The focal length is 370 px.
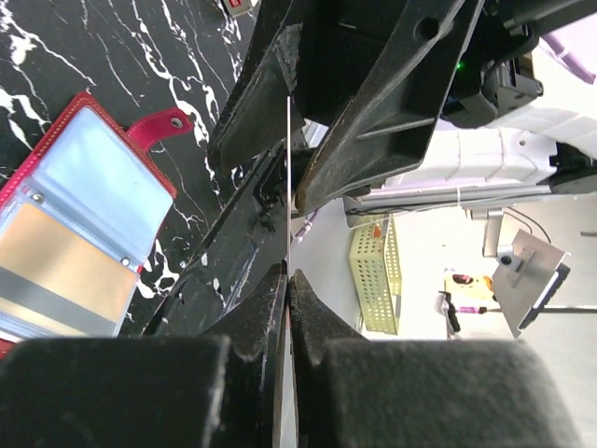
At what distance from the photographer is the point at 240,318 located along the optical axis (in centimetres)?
8.9

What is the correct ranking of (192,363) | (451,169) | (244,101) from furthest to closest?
1. (451,169)
2. (244,101)
3. (192,363)

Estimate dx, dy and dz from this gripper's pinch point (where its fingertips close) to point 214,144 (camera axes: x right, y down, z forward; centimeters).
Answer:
(-3.0, -5.3, 0.1)

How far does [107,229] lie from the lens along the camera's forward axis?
237mm

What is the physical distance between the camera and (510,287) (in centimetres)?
85.6

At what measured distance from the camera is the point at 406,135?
0.576 ft

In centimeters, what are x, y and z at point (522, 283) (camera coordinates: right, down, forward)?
(51.4, 12.6, 80.5)

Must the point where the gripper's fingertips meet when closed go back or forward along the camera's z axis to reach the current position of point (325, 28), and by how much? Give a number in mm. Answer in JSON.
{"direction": "forward", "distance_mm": 28}

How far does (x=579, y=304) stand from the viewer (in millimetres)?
2821

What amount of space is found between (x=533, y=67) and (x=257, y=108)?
0.24 meters

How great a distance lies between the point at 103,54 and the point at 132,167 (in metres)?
0.08

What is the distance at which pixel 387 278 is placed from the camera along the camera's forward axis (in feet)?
2.71

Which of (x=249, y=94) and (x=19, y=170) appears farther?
(x=19, y=170)

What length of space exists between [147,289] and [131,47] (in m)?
0.19

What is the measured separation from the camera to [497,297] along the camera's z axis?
91.0 centimetres

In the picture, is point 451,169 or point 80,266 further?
point 451,169

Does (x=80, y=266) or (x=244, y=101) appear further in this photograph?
(x=80, y=266)

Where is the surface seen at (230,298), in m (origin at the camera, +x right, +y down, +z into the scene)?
(-0.064, 0.075, 0.384)

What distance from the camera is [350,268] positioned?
84.2cm

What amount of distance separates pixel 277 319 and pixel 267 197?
38.0 cm

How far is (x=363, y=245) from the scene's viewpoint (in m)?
0.83

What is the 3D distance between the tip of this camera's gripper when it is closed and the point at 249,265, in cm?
27.8

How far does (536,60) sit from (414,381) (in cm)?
33.8

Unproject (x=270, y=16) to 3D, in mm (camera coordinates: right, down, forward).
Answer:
(-9, -91, 158)

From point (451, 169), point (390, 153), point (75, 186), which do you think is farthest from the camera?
point (451, 169)

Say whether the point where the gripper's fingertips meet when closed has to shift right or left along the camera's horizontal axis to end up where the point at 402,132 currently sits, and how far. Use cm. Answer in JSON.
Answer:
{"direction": "right", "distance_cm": 5.5}

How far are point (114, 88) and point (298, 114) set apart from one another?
0.498 feet
